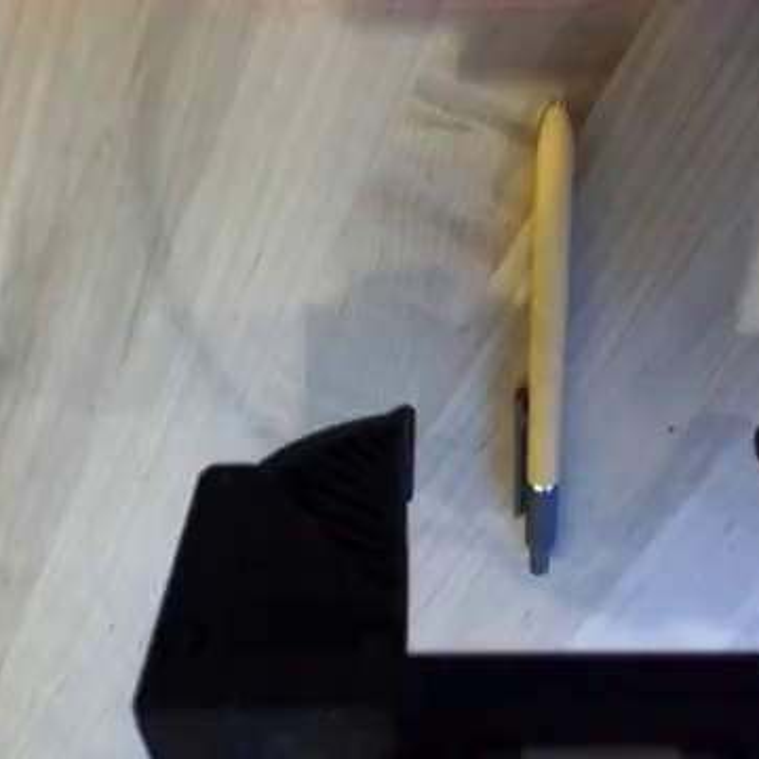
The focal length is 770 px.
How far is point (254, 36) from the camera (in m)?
0.215
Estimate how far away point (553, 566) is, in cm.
26.5
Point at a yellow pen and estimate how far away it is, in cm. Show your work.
Pixel: (538, 401)
Edges: (531, 572), (552, 104)
Size in the image = √((552 - 531)² + (572 - 104)²) = 468 px
True size ≈ 14.7 cm
Distance = focal length × true size / size in the image = 770 × 14.7 / 468 = 24.2 cm
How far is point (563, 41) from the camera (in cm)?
20.5
